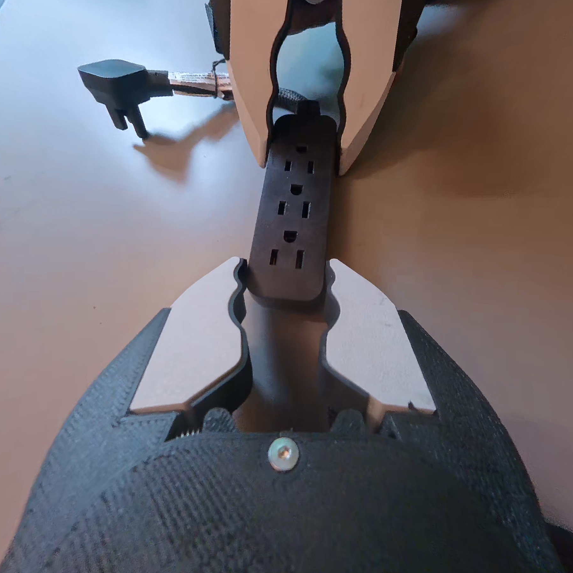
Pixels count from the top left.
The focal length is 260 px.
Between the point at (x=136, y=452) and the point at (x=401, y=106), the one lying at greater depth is the point at (x=401, y=106).
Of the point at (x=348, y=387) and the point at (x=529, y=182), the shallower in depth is the point at (x=348, y=387).
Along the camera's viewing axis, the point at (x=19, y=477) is 0.142 m out.
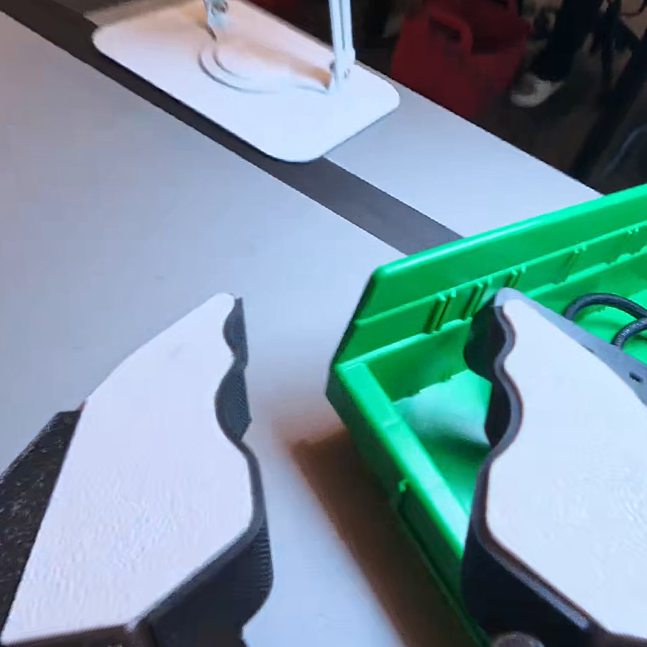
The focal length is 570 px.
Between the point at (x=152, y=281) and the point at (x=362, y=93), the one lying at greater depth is the point at (x=362, y=93).
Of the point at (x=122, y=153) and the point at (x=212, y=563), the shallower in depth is the point at (x=212, y=563).
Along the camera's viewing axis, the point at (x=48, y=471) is 0.084 m out.
